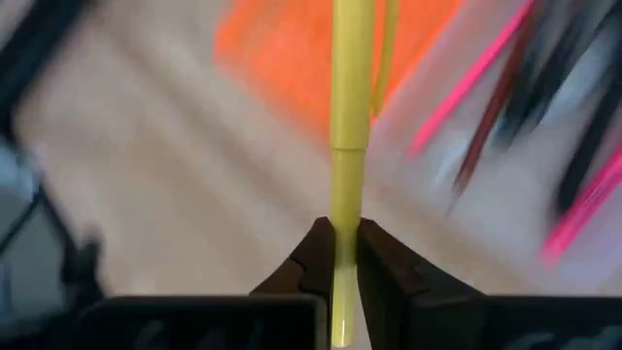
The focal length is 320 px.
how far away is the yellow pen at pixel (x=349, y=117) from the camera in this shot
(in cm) 9 centimetres.
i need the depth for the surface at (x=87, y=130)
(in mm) 329 millimetres.
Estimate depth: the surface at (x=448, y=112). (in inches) 8 inches.
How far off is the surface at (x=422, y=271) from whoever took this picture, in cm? 7 centimetres.
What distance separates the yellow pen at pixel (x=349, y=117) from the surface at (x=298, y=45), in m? 0.18 metres.
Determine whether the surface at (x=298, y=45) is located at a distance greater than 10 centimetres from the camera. Yes.
